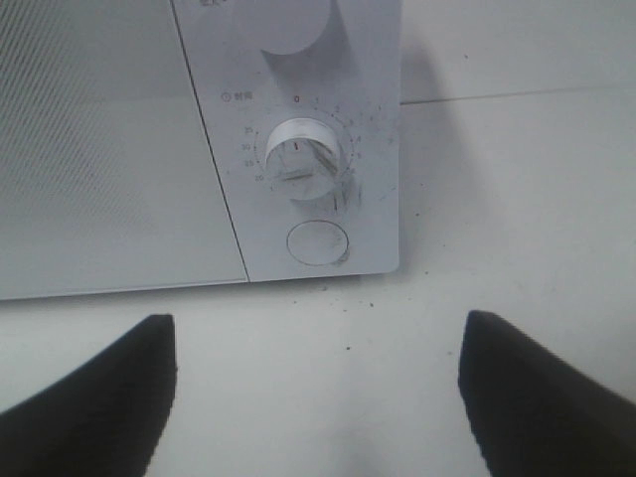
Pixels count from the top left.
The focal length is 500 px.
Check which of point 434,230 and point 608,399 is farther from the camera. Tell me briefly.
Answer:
I think point 434,230.
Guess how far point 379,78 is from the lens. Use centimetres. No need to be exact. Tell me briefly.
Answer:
Maybe 22 centimeters.
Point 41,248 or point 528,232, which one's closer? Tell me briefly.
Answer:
Going with point 41,248.
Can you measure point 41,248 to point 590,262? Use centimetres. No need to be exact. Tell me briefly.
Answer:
My estimate is 33 centimeters.
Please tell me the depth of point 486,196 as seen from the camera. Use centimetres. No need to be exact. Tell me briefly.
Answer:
It's roughly 38 centimeters from the lens.
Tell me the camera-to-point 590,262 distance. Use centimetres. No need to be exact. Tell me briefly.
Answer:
Depth: 31 centimeters.
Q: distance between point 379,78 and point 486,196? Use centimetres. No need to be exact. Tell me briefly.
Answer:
~19 centimeters
